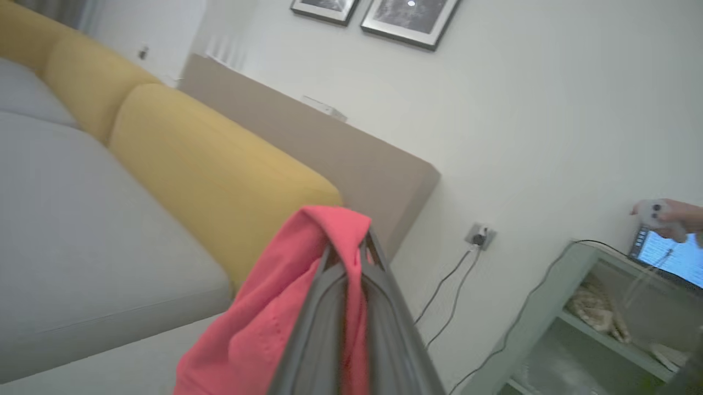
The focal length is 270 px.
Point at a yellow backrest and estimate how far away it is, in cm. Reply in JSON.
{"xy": [226, 181], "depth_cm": 84.8}
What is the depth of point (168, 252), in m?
0.740
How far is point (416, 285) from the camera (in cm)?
118.5
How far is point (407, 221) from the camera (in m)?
1.042
